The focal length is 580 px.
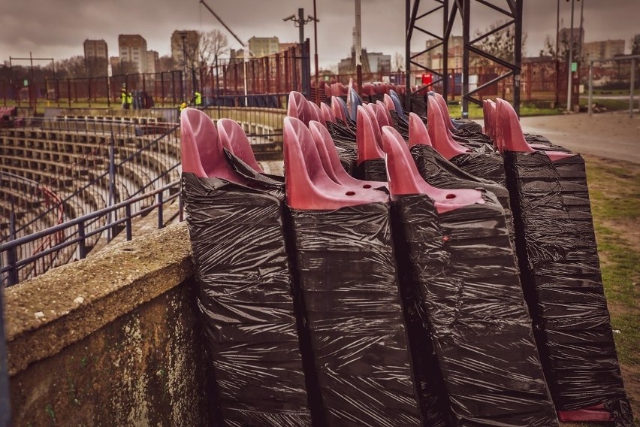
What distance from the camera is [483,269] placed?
2.26m

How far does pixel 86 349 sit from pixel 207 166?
0.88m

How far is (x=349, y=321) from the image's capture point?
2.24 m

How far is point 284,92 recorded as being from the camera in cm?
1574

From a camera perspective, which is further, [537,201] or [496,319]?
[537,201]

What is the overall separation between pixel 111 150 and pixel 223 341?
919cm

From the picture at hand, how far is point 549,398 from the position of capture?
228 centimetres

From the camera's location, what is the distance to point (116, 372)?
84.3 inches

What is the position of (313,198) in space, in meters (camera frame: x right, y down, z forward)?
(-0.02, -0.06, 2.25)

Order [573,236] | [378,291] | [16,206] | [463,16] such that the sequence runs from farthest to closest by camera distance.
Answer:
[16,206]
[463,16]
[573,236]
[378,291]

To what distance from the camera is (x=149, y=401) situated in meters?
2.33

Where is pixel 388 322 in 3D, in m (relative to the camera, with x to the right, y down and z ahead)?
(0.26, 0.42, 2.22)

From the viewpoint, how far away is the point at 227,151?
255 cm

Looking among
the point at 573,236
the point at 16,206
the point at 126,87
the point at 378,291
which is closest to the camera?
the point at 378,291

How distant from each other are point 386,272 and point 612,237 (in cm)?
633

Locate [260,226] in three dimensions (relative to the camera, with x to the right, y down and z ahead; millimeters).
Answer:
(-238, 52, 2301)

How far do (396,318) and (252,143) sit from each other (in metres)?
12.0

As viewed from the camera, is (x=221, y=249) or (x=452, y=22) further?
(x=452, y=22)

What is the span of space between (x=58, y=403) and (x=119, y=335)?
0.34 meters

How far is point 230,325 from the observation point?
2.35 meters

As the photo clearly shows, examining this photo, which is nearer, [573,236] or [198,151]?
[198,151]

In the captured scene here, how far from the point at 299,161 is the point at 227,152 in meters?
0.44

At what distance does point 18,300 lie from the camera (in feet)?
6.11
